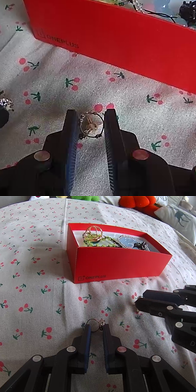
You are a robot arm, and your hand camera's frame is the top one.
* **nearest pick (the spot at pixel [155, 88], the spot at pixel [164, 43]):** The spot at pixel [164, 43]
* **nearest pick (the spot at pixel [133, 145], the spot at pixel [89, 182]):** The spot at pixel [133, 145]
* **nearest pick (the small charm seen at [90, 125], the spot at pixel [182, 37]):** The spot at pixel [182, 37]
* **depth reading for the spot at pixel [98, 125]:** 13.7 centimetres
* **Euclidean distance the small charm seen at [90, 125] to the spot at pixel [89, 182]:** 3.7 centimetres
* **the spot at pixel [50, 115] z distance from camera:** 14.3 centimetres
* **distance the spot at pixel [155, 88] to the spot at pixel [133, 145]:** 6.7 centimetres
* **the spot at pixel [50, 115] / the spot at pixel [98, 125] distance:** 3.5 centimetres
